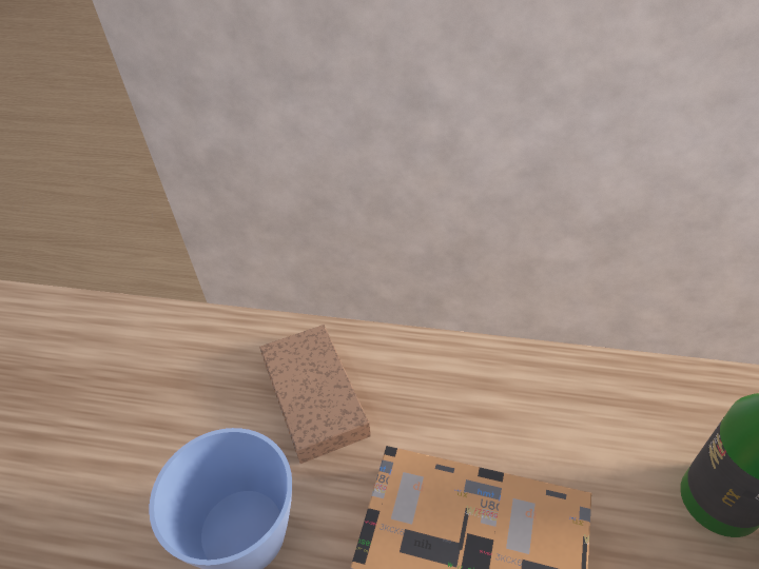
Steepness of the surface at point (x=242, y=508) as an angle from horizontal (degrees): 0°
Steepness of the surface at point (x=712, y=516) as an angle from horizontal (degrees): 89°
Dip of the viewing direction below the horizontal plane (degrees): 47°
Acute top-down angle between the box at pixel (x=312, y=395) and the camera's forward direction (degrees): 20°
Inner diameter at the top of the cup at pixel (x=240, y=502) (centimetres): 7.3 cm
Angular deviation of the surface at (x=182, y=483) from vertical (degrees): 12°
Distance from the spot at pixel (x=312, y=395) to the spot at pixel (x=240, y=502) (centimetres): 8.2 cm
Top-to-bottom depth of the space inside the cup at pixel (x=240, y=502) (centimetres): 5.5 cm
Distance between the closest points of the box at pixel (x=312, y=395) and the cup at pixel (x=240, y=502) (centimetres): 2.5 cm
